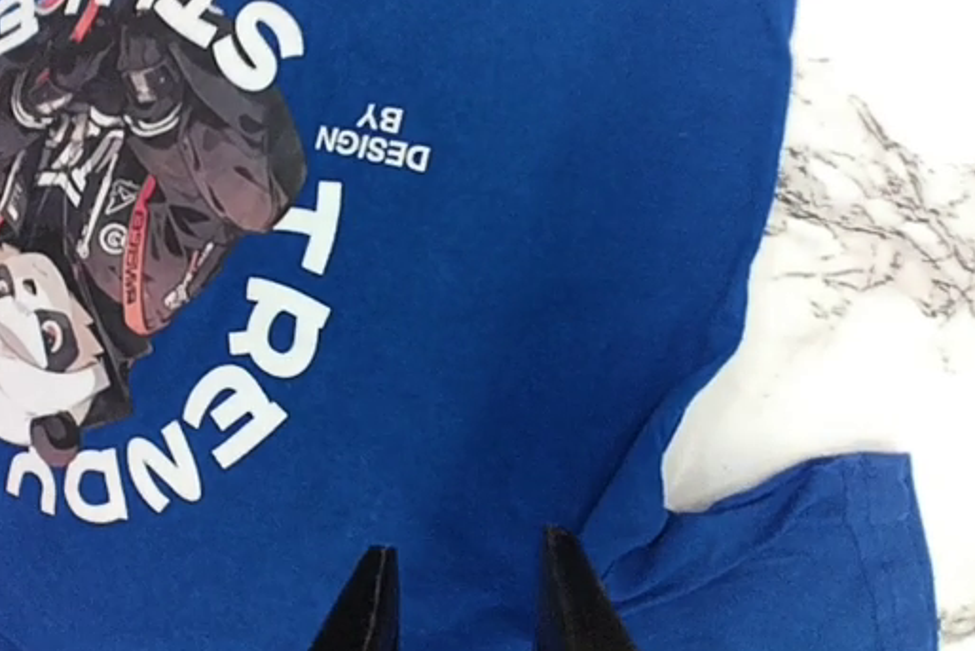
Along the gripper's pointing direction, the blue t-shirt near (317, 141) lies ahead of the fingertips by 0.129m.
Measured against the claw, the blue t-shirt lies left.
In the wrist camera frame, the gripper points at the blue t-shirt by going up.
